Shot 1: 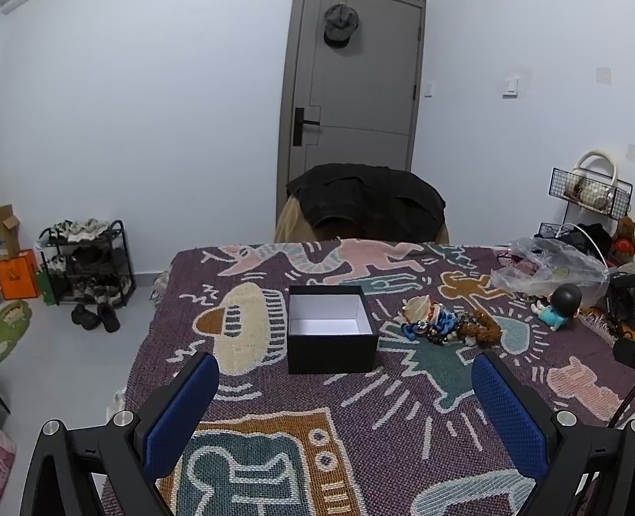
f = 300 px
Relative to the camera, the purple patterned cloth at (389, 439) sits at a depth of 10.3 in.
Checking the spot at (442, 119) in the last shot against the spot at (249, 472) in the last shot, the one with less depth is the spot at (249, 472) in the last shot.
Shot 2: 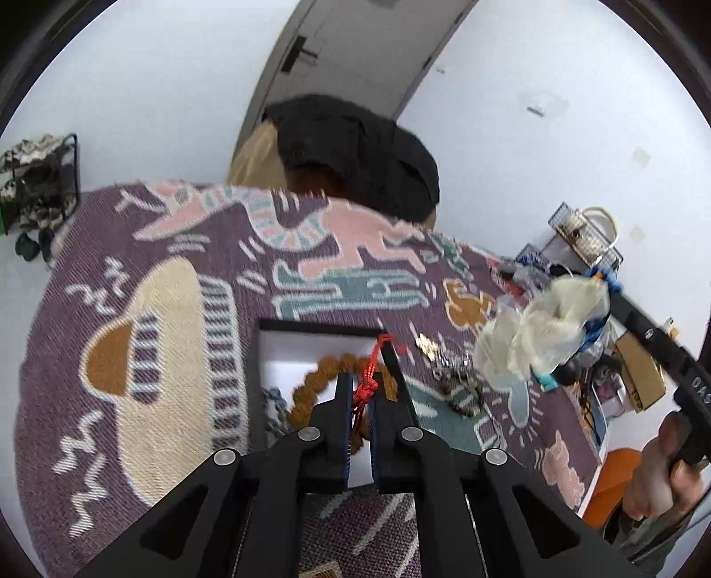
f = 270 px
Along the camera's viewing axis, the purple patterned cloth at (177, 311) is 8.0 in out.
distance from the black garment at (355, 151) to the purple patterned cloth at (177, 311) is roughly 20.2 in
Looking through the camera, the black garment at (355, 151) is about 21.3 in away.
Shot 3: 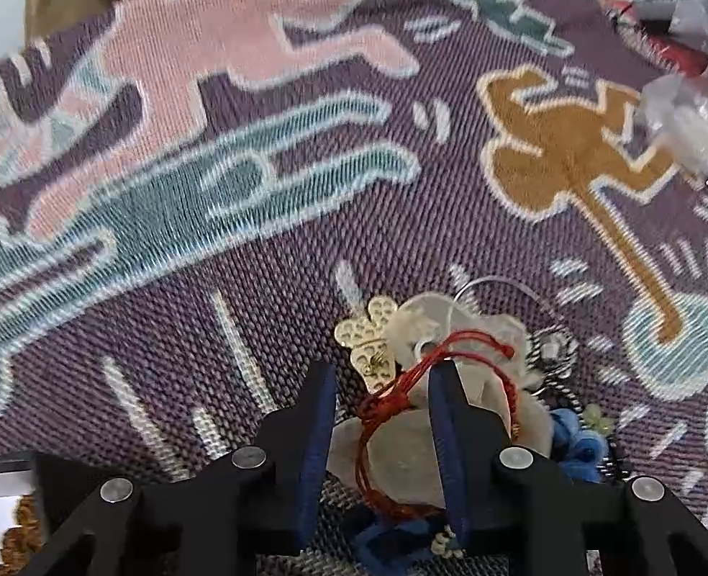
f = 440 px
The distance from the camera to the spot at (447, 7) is 10.8 in.
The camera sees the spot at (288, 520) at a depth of 2.8 in.
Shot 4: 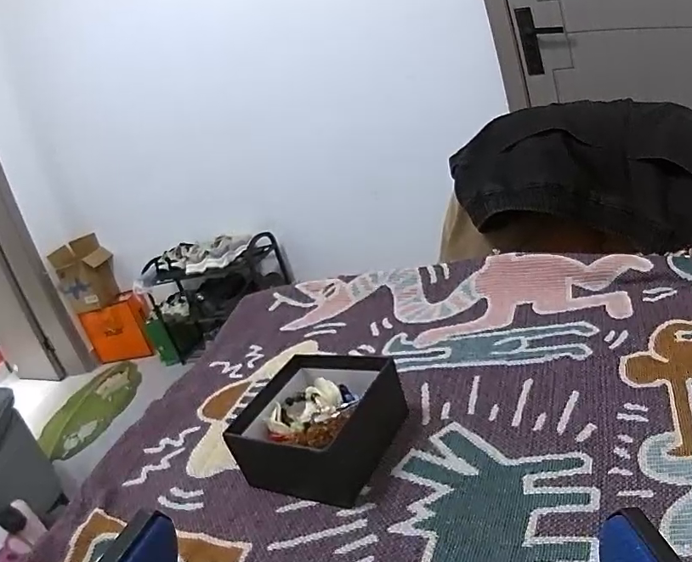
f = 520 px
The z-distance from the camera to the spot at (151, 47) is 78.0 in.
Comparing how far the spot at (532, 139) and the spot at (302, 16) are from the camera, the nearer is the spot at (532, 139).
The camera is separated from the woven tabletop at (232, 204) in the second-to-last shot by 7.2 in.
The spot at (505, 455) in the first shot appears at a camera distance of 8.8 in.
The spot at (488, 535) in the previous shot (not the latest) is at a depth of 2.7 in.
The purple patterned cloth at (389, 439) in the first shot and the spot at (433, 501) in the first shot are 3.3 in apart.
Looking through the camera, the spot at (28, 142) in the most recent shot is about 95.8 in away.
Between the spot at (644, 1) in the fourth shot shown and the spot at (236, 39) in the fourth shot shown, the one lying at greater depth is the spot at (236, 39) in the fourth shot shown.
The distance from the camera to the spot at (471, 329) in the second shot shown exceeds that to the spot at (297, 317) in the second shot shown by 5.3 in.
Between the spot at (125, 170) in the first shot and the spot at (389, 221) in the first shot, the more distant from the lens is the spot at (125, 170) in the first shot.
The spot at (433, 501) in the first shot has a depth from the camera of 7.5 in.
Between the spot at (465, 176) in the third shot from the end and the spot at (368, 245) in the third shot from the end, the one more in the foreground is the spot at (368, 245) in the third shot from the end.
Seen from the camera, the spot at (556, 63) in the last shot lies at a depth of 60.8 in.
